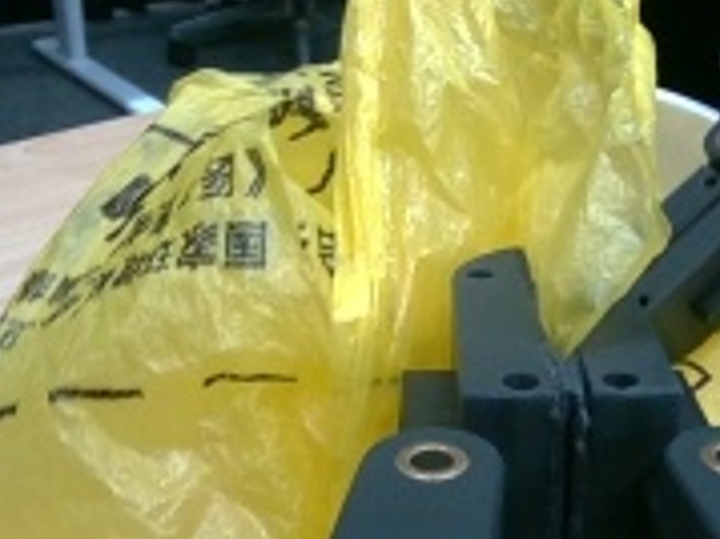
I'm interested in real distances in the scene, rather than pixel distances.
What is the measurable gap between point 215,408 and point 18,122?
1967mm

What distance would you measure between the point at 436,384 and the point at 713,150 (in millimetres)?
108

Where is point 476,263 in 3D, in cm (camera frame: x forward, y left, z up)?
(11.3, -1.5, 0.1)

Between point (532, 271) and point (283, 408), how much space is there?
0.128 ft

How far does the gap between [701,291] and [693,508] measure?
4.34 inches

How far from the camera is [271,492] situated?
0.399ft

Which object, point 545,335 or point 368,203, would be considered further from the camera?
point 368,203

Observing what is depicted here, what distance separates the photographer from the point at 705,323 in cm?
16.9

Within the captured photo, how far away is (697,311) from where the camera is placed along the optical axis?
16.9cm

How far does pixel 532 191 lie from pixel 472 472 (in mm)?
57

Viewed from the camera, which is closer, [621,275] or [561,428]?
[561,428]

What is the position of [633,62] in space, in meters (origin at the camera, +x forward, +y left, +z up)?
(0.120, -0.038, 0.029)

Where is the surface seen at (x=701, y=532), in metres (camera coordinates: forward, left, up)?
(0.063, -0.026, -0.020)

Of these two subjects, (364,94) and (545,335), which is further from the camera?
(364,94)

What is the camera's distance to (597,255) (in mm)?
107

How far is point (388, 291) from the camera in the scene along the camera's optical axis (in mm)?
115

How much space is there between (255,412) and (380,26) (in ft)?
0.181

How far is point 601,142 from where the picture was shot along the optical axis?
11.6 centimetres

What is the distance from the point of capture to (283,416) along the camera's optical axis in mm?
121

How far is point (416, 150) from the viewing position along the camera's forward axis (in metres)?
0.118

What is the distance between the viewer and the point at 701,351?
17.4cm
